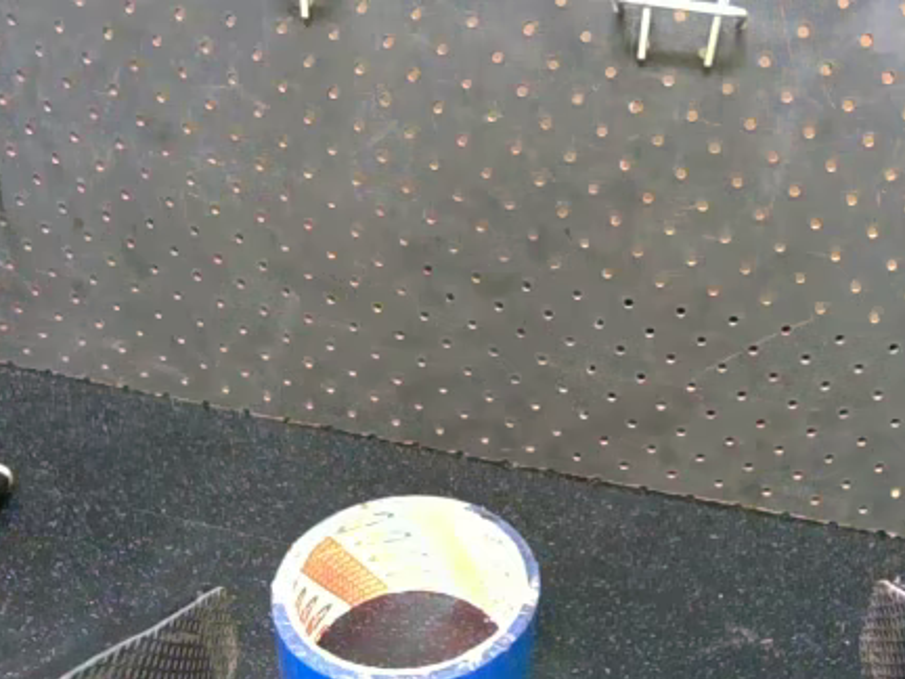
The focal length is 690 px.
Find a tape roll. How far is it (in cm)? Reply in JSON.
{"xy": [409, 577], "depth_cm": 28.3}
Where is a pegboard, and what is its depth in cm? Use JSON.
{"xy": [803, 281], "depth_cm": 31.9}
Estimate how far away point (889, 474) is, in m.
0.35
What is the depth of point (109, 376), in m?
0.41
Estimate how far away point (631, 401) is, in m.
0.36
